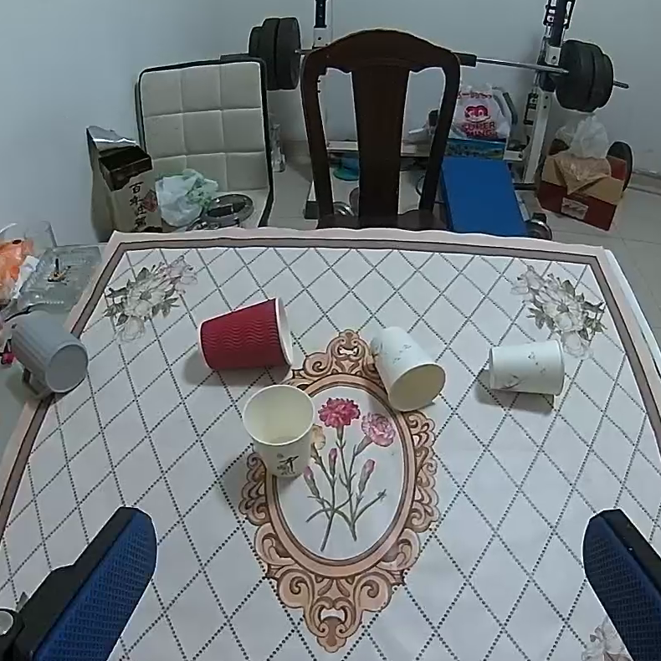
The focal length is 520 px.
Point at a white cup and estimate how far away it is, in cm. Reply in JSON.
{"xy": [279, 425], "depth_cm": 52.0}
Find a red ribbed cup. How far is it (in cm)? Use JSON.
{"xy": [243, 336], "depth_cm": 60.1}
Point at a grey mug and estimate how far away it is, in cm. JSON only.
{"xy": [53, 360], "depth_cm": 56.8}
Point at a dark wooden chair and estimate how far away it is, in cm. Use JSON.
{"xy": [381, 130], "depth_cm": 128.7}
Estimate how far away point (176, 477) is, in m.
0.547
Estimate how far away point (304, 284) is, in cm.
76.1
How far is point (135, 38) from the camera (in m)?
1.211
